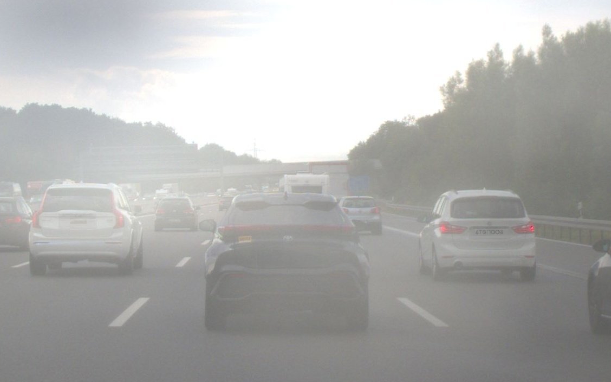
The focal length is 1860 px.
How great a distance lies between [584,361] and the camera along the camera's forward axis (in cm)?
1667

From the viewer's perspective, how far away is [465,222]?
1233 inches

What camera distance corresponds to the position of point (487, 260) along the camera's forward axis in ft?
102

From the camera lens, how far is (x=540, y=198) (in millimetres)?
31367

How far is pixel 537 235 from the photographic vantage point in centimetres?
3123

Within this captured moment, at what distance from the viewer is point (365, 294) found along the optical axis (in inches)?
740

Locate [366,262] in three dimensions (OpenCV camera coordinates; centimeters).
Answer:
(62, 72, 1877)

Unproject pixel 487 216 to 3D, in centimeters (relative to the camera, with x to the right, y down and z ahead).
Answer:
(305, 42, 3122)

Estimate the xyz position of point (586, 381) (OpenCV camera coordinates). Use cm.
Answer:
(241, 162, 1601)

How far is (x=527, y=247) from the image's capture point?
31.2 meters

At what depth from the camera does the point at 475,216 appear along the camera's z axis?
31.2 meters

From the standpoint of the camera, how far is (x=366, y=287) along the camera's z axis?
18808 millimetres
